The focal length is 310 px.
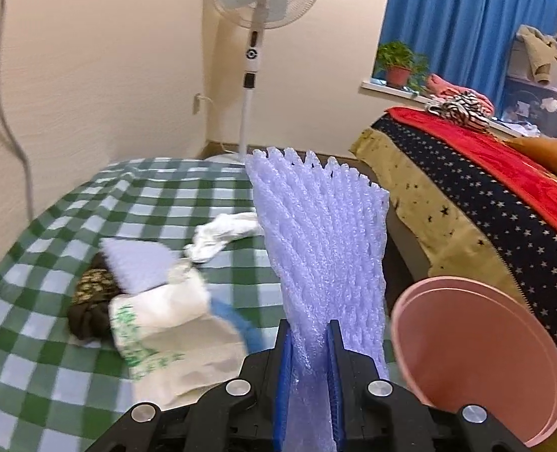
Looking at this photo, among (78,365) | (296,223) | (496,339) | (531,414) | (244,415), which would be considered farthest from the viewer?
(496,339)

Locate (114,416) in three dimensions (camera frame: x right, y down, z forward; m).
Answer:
(-0.125, 0.134, 0.172)

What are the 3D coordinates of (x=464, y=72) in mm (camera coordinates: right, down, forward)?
(1364, -1209, 1826)

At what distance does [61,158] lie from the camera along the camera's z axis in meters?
0.41

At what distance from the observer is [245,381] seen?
0.08 m

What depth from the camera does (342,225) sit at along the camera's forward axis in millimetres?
141

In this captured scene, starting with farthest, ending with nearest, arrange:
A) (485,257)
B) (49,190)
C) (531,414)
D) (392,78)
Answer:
(392,78) > (485,257) > (49,190) > (531,414)

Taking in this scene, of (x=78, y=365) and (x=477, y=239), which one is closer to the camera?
(x=78, y=365)

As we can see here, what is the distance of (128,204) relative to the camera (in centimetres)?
43.0

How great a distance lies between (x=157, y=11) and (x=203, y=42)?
0.54 m

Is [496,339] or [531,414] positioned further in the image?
[496,339]

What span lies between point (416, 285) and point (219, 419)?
1.095ft

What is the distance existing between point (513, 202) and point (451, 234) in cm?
16.0

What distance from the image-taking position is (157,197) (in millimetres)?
464

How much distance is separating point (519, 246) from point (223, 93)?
4.690ft

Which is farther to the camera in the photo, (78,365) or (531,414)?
(531,414)

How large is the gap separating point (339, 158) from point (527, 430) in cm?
154.7

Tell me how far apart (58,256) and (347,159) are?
1524mm

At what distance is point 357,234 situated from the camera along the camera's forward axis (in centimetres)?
14.3

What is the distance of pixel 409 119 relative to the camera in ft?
2.80

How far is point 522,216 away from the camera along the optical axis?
0.36 m

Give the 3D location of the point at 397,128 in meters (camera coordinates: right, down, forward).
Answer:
(0.365, -0.314, 0.887)

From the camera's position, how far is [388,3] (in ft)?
5.43
